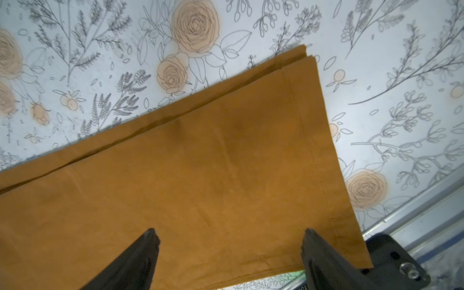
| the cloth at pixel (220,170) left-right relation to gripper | Left. |
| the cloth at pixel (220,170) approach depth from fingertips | 7 cm. |
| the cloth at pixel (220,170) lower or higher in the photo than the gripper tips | Higher. |
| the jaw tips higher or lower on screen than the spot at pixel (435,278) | Higher. |
